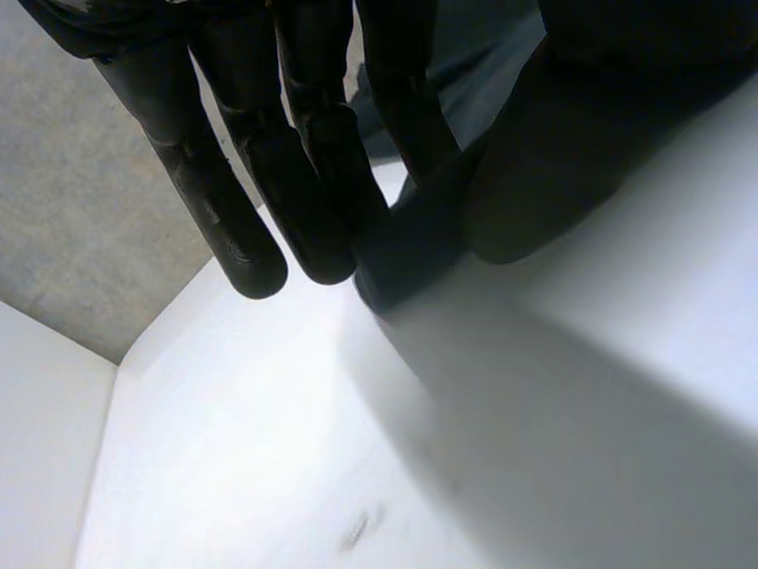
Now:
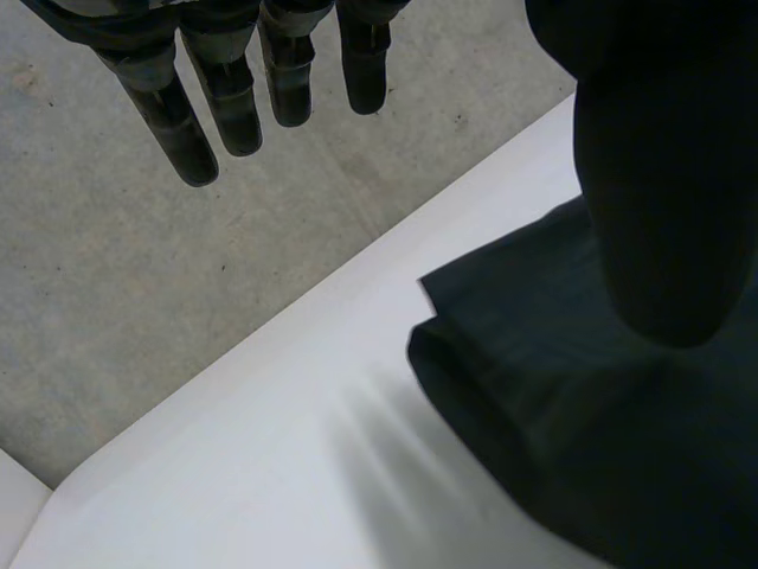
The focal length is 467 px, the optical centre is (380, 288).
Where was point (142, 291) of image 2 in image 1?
[151, 174]
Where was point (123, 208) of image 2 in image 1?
[112, 90]
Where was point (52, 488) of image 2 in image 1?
[117, 364]
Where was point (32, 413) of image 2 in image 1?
[80, 302]
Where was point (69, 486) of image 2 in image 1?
[132, 358]
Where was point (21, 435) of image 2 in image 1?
[77, 323]
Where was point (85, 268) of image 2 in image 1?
[91, 158]
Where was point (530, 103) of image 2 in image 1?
out of view
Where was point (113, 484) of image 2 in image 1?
[174, 343]
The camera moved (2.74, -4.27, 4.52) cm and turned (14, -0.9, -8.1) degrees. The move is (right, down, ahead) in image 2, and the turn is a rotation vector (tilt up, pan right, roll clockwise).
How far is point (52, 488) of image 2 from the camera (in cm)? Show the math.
Same point in image 1: (117, 364)
Lens distortion: small
Corrected for the turn = (117, 364) rotated by (-14, 0.9, 8.1) degrees = (94, 446)
Shift in x = 94 - 52 = 42 px
Pixels from centre = 94 - 380 = -286 px
Depth = (focal length * move right - pixels from centre * move ahead) / shift = (467 * 2.74 - (-286) * 4.52) / 42 = (1279.58 - (-1292.72)) / 42 = 2572.3 / 42 = 61.2 cm
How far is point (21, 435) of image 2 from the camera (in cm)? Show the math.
Same point in image 1: (77, 323)
Lens distortion: small
Corrected for the turn = (77, 323) rotated by (-14, 0.9, 8.1) degrees = (66, 396)
Shift in x = 66 - 21 = 45 px
Pixels from centre = 66 - 380 = -314 px
Depth = (focal length * move right - pixels from centre * move ahead) / shift = (467 * 2.74 - (-314) * 4.52) / 45 = (1279.58 - (-1419.28)) / 45 = 2698.86 / 45 = 60.0 cm
